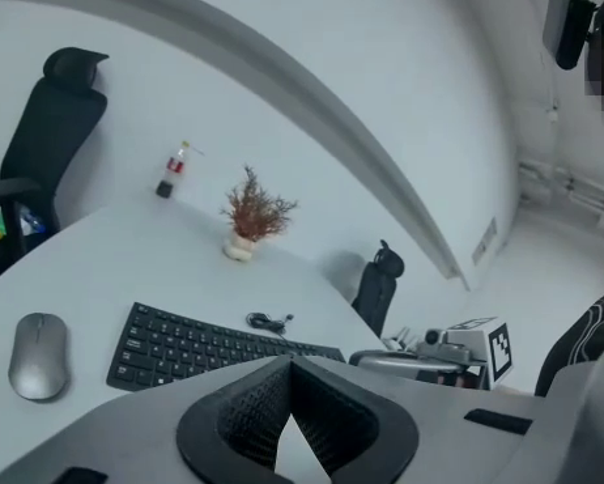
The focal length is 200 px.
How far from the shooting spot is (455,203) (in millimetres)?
1328

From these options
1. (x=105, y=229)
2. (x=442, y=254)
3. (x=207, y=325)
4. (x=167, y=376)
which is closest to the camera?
(x=167, y=376)

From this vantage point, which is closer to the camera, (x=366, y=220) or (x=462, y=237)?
(x=366, y=220)

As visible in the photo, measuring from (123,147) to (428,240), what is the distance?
6.945 ft

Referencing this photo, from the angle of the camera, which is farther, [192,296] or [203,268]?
[203,268]

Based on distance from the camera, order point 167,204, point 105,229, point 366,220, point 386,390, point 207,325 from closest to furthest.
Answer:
point 386,390 < point 207,325 < point 105,229 < point 167,204 < point 366,220

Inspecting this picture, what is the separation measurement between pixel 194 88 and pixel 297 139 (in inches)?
20.09

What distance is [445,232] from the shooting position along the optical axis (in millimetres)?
1398

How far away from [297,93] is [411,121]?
0.62 meters

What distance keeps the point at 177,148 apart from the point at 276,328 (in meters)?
0.81

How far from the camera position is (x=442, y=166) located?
113.9 centimetres

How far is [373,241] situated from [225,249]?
1.04m

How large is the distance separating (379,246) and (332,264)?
0.40 meters

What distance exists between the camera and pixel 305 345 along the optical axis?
37.8 centimetres

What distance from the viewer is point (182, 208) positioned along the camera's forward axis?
721 millimetres

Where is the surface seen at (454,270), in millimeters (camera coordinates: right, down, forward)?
(1738, 288, 1951)

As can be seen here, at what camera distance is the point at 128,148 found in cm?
61.5

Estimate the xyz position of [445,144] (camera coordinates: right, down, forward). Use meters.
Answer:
(0.926, -0.641, 1.082)

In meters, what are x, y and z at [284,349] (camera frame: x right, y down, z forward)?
(-0.031, 0.198, 0.330)

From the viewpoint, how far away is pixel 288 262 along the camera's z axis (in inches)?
37.17

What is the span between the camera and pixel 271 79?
752mm

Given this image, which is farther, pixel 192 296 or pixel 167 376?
pixel 192 296

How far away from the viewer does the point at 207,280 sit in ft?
1.36
